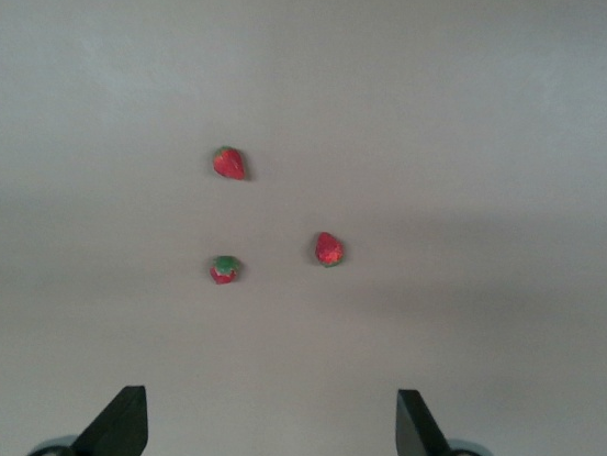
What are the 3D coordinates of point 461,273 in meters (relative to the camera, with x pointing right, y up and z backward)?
(0.190, -0.054, -0.507)

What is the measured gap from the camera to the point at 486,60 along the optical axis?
450mm

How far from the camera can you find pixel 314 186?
48.3 centimetres

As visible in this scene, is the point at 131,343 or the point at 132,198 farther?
the point at 131,343

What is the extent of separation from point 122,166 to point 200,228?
0.110 m

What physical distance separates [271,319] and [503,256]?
28.8 cm

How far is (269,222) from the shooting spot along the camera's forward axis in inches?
19.43

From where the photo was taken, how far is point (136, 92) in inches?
18.08

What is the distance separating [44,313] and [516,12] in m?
0.638

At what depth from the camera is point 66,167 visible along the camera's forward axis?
47.8cm

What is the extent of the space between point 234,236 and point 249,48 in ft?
0.671

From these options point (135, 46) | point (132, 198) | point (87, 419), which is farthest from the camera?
point (87, 419)

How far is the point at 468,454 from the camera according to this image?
10.4 cm

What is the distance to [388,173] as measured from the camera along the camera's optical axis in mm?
479

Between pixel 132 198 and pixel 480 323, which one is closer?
pixel 132 198

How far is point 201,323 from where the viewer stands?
523mm

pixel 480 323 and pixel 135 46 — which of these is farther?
pixel 480 323

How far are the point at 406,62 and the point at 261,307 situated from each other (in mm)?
322

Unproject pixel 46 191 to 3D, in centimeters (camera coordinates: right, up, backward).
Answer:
(-29.5, 4.1, -48.5)

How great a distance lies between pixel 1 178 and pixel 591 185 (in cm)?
67.1

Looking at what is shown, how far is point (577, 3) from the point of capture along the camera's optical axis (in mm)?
437

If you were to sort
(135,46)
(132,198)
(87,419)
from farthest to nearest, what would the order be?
1. (87,419)
2. (132,198)
3. (135,46)

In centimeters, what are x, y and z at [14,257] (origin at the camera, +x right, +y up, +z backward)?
(-34.6, -3.6, -50.4)
